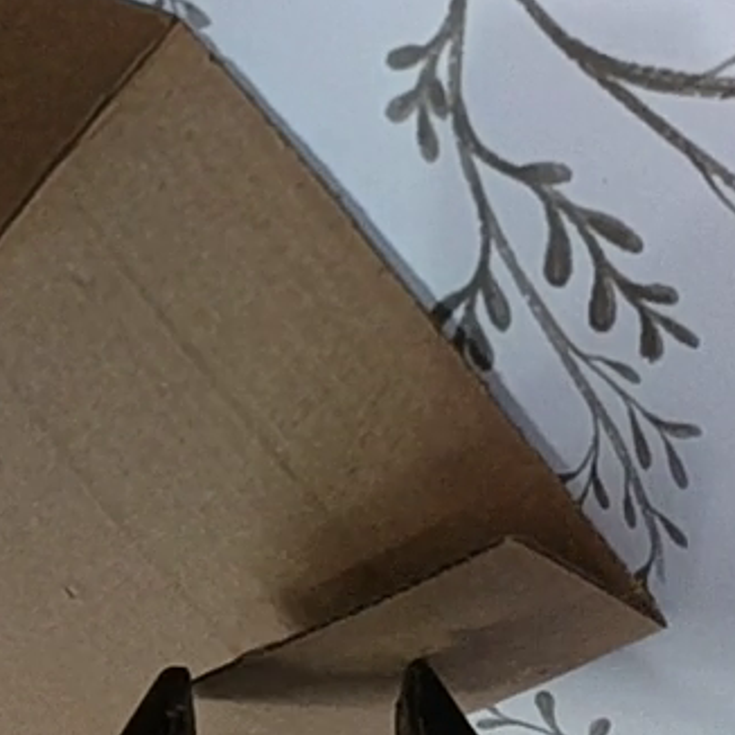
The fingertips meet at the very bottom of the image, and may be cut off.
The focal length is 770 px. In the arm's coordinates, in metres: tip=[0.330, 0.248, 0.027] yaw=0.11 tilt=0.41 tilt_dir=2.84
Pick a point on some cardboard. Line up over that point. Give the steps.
Cardboard: pixel (170, 431)
Where the gripper would land: (312, 669)
Error right in the image: about -0.024 m
Error up in the image: about 0.030 m
Image right, in the arm's axes = (cos(yaw), sin(yaw)) = (cos(0.11), sin(0.11)) = (0.994, 0.110)
Image up, in the arm's axes = (-sin(yaw), cos(yaw)) = (-0.110, 0.994)
Move = error right * image right + error up * image up = -0.024 * (0.994, 0.110) + 0.030 * (-0.110, 0.994) = (-0.027, 0.027) m
Target = tip + move = (0.330, 0.248) + (-0.027, 0.027) = (0.303, 0.275) m
Length of the move = sqrt((-0.027)^2 + 0.027^2) = 0.038 m
Lined up to begin with (within 0.02 m)? 0.038 >= 0.02, so no
